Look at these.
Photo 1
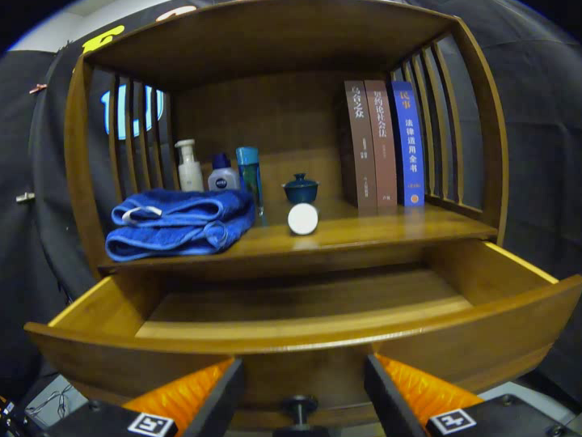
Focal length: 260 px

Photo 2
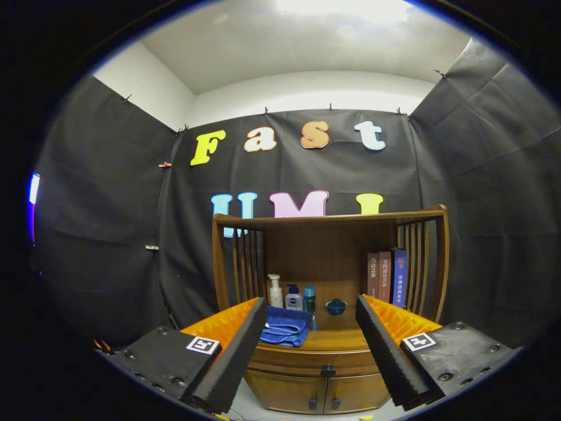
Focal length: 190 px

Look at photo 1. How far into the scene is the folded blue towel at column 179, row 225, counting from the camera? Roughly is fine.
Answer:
30 cm.
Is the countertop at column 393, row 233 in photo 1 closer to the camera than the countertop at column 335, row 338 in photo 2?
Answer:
Yep.
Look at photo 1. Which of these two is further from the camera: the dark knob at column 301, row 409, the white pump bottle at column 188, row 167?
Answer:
The white pump bottle.
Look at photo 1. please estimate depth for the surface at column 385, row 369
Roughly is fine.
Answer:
11 cm.
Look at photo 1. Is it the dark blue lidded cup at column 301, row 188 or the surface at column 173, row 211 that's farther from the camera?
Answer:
The dark blue lidded cup at column 301, row 188.
